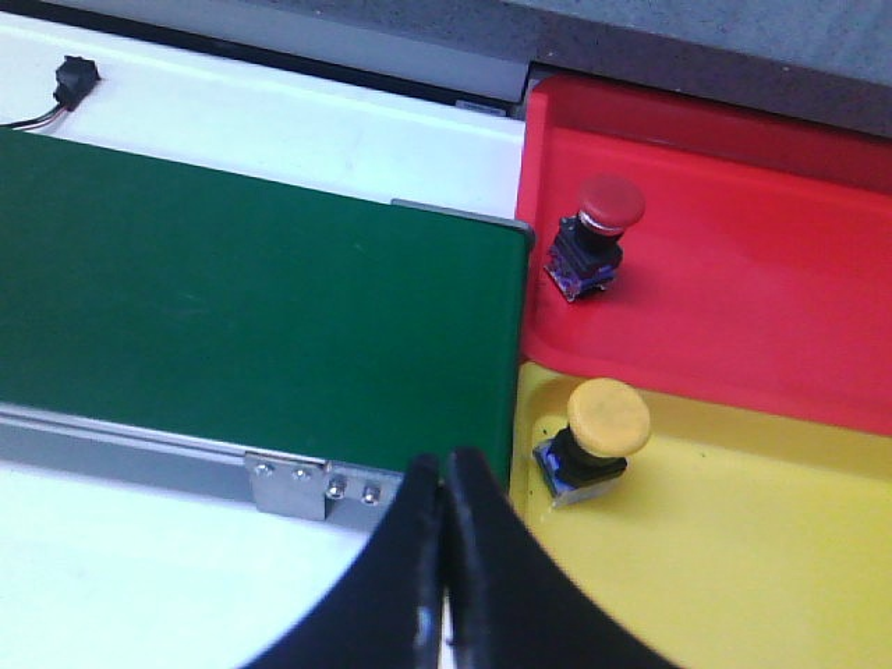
What's the depth of the yellow button in this frame? Give it in centimetres. Number only. Answer: 30.3
What's the depth of the red tray seen at (747, 300) in this frame? Give it in centimetres. Number only. Answer: 44.5
What's the depth of the yellow tray seen at (739, 547) in this frame? Give it in centimetres. Number only. Answer: 35.4
open gripper how much for the yellow button? Give it in centimetres. Number only. Answer: 3.5
